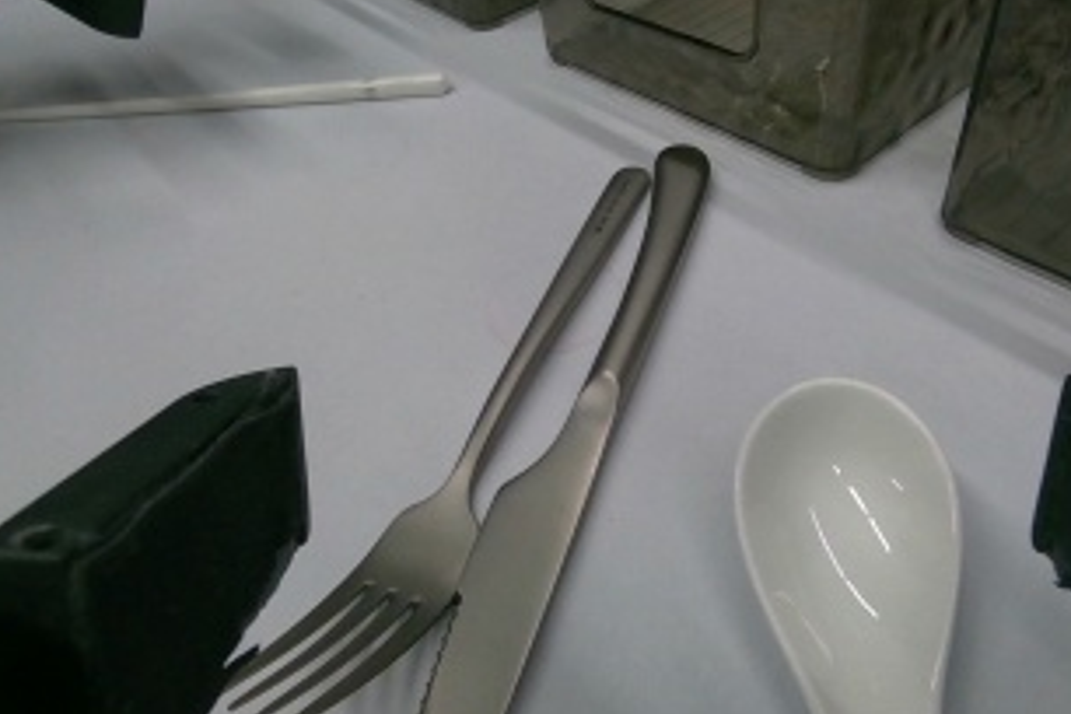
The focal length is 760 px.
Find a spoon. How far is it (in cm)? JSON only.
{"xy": [855, 547], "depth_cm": 14.5}
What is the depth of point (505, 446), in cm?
18.3
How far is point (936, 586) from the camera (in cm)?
13.6
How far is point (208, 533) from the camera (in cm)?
7.1
